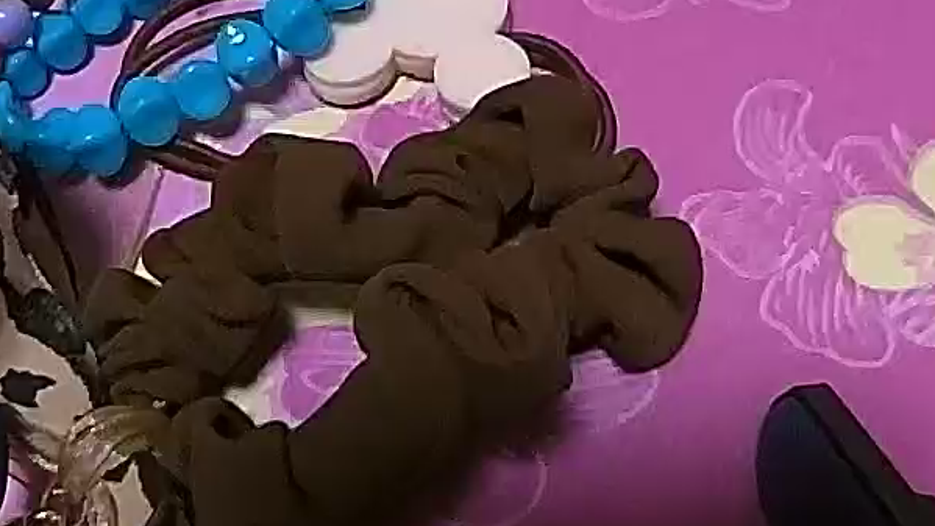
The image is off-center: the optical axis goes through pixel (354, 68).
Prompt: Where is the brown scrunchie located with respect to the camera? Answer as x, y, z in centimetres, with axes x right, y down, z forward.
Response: (1.8, 1.4, 11.8)

